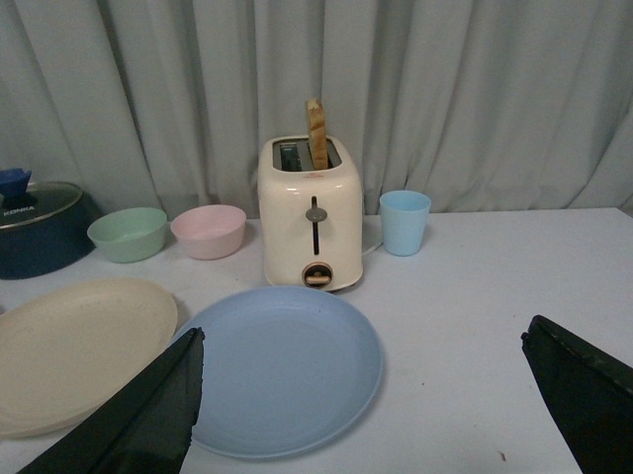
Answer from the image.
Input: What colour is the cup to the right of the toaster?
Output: The cup is light blue.
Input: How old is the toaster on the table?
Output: I can't tell the toaster's age from a photo.
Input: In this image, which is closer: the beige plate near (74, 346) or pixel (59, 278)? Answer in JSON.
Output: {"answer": "beige plate near (74, 346)"}
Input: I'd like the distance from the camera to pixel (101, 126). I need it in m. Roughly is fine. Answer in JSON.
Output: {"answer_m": 0.61}
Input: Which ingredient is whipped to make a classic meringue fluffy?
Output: Egg whites
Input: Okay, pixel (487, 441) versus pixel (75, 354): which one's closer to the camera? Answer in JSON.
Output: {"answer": "pixel (487, 441)"}
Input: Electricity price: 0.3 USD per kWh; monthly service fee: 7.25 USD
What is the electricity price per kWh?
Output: 0.3 USD per kWh
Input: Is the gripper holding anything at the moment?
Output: No, the gripper's jaws are open and not holding anything.
